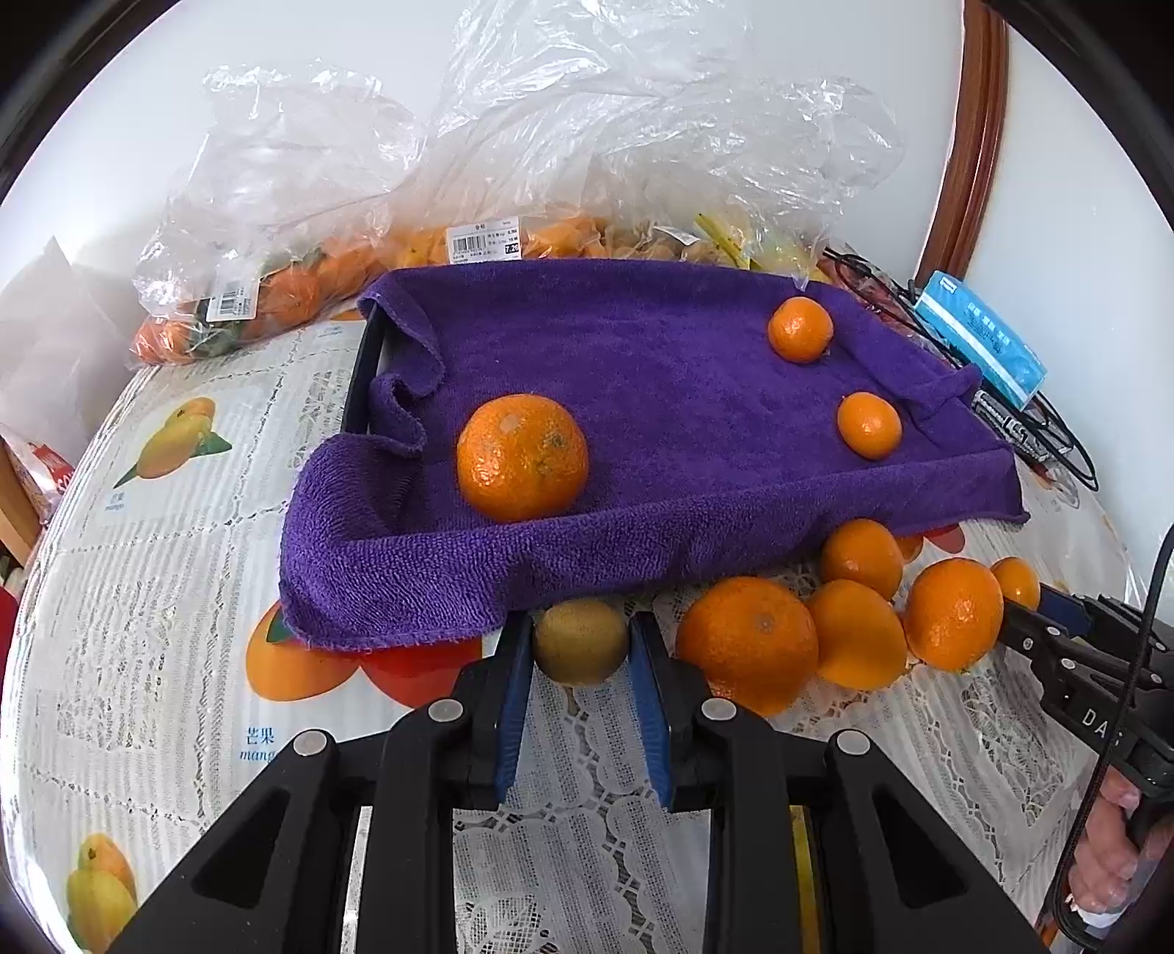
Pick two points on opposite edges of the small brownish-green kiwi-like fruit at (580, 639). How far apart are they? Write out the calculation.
Physical size: about 2.3 cm
Edge pixels: (577, 599), (585, 687)
Size in the image = sqrt((585 - 577)^2 + (687 - 599)^2) = 88 px
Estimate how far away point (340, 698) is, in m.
0.110
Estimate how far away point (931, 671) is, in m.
0.127
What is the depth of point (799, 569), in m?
0.155
